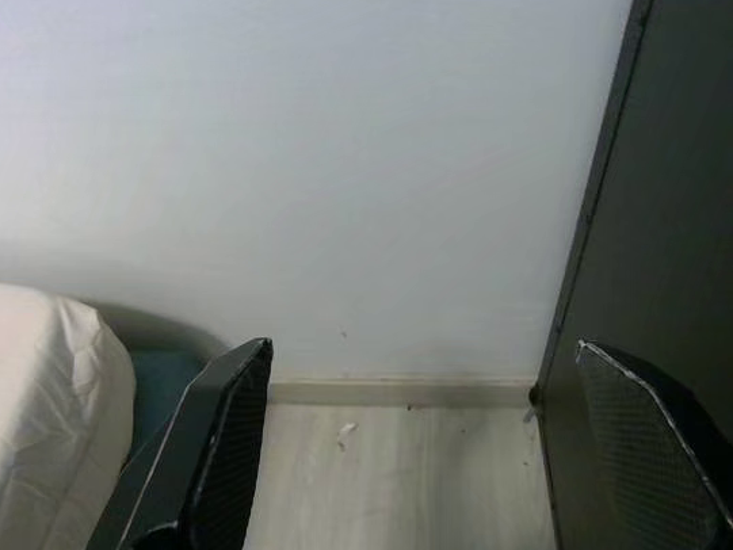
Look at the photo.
1. What is the depth value of the spot at <474, 184> (millimeters)?
498
2. Is the spot at <455, 423> more in the foreground than the spot at <38, 398>? Write 1 for yes and 0 for no.
0
3. Please compute the straight-line distance between the spot at <474, 184> and the spot at <420, 386>. Give it in millimeters.
395
4. I'd like the distance from the camera to the spot at <420, 386>. Give it in millimeters.
809
5. Would you say the spot at <436, 457> sits under 2000 mm away from the camera? Write 1 for yes and 0 for no.
1
